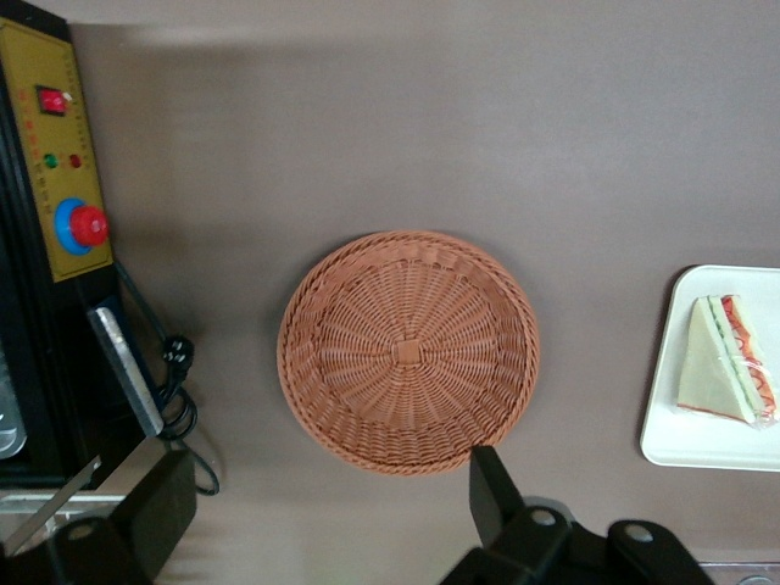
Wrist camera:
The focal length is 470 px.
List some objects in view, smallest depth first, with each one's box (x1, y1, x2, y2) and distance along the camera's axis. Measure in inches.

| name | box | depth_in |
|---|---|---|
| black and yellow machine | [0, 0, 144, 488] | 17.6 |
| wrapped sandwich | [678, 295, 780, 427] | 21.2 |
| round wicker basket | [278, 232, 539, 475] | 22.7 |
| white rectangular plate | [641, 266, 780, 472] | 23.9 |

